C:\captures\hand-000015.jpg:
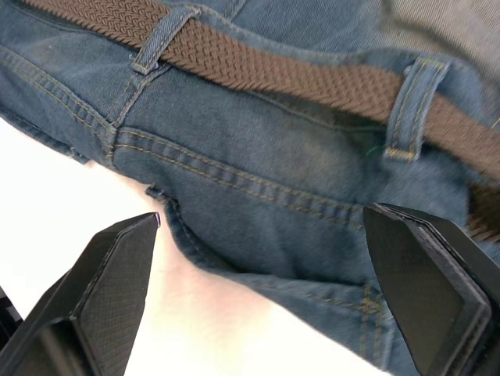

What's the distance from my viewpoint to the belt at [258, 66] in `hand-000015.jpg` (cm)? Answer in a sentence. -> Measured from the camera, the belt at [258, 66] in `hand-000015.jpg` is 13.3 cm away.
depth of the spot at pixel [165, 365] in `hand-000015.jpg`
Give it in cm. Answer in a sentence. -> The distance from the camera to the spot at pixel [165, 365] in `hand-000015.jpg` is 15.9 cm.
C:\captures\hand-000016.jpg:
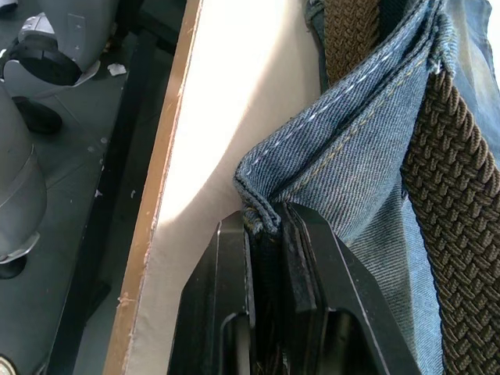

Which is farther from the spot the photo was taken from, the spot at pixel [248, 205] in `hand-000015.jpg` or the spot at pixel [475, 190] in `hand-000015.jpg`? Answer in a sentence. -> Between the spot at pixel [248, 205] in `hand-000015.jpg` and the spot at pixel [475, 190] in `hand-000015.jpg`, the one lying at greater depth is the spot at pixel [248, 205] in `hand-000015.jpg`.
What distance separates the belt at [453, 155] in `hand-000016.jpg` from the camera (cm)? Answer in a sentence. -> Relative to the camera, the belt at [453, 155] in `hand-000016.jpg` sits at a depth of 11.1 cm.
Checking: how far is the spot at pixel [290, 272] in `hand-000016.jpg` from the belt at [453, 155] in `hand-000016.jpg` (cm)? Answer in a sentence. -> The real-world distance between the spot at pixel [290, 272] in `hand-000016.jpg` and the belt at [453, 155] in `hand-000016.jpg` is approximately 8.5 cm.
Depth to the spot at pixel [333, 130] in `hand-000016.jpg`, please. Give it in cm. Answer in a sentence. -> The camera's distance to the spot at pixel [333, 130] in `hand-000016.jpg` comes out to 9.9 cm.
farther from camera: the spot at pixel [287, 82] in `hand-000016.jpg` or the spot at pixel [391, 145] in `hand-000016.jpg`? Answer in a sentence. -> In terms of distance to the camera, between the spot at pixel [287, 82] in `hand-000016.jpg` and the spot at pixel [391, 145] in `hand-000016.jpg` the larger belongs to the spot at pixel [287, 82] in `hand-000016.jpg`.
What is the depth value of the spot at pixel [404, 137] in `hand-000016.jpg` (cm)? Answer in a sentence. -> Relative to the camera, the spot at pixel [404, 137] in `hand-000016.jpg` sits at a depth of 10.9 cm.
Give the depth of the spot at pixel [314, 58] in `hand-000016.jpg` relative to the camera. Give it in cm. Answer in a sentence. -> The depth of the spot at pixel [314, 58] in `hand-000016.jpg` is 16.3 cm.
